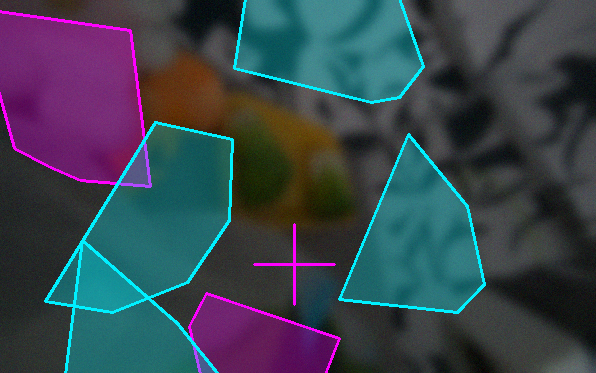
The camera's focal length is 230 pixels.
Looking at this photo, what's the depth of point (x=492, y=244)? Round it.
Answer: Point (x=492, y=244) sits about 23 inches away.
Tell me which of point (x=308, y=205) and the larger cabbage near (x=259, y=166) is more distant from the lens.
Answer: Point (x=308, y=205), it's more distant.
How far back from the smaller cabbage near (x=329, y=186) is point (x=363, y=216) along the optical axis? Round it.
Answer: By about 10 inches.
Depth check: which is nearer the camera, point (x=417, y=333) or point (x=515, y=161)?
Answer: Point (x=515, y=161).
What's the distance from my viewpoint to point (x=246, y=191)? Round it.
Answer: Roughly 14 inches.
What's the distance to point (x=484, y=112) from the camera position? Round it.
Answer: 25 inches from the camera.
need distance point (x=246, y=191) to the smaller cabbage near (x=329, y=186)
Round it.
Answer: I'd say 8 inches.
